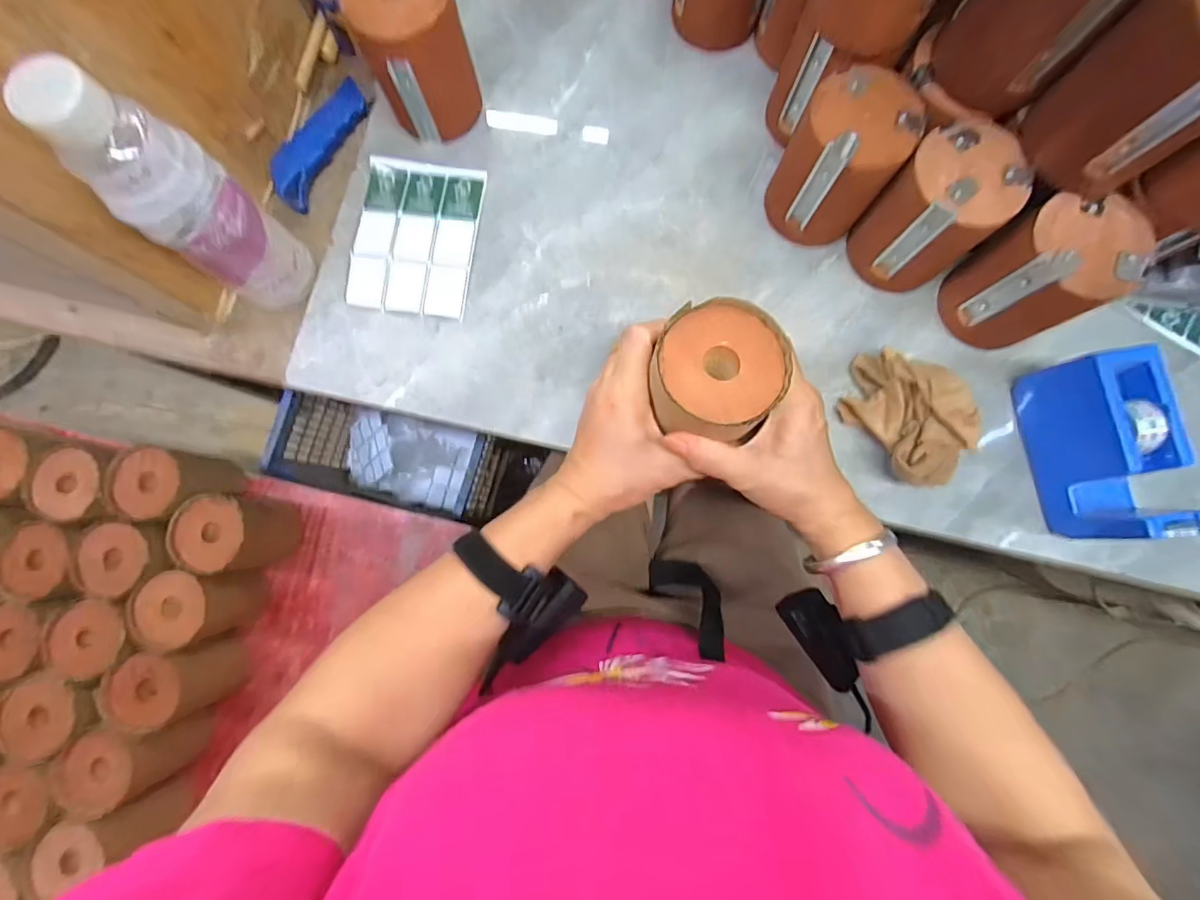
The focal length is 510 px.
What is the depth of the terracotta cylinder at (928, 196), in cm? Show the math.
Edges: (863, 280), (1011, 133)
Real size ~ 15.9 cm
Size in pixels = sqrt((1011 - 863)**2 + (280 - 133)**2) = 209 px
Distance from the camera = focal length * real size / size in pixels = 510 * 15.9 / 209 = 38.8 cm
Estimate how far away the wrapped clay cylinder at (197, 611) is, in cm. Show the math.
Edges: (126, 619), (268, 591)
Real size ~ 16.9 cm
Size in pixels = sqrt((268 - 126)**2 + (619 - 591)**2) = 145 px
Distance from the camera = focal length * real size / size in pixels = 510 * 16.9 / 145 = 59.4 cm
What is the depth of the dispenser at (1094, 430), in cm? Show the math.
Edges: (1106, 350), (1105, 539)
Real size ~ 13.8 cm
Size in pixels = sqrt((1106 - 1105)**2 + (539 - 350)**2) = 189 px
Distance from the camera = focal length * real size / size in pixels = 510 * 13.8 / 189 = 37.2 cm
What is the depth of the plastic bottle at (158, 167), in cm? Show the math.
Edges: (4, 82), (312, 278)
Real size ~ 24.8 cm
Size in pixels = sqrt((312 - 4)**2 + (278 - 82)**2) = 365 px
Distance from the camera = focal length * real size / size in pixels = 510 * 24.8 / 365 = 34.7 cm
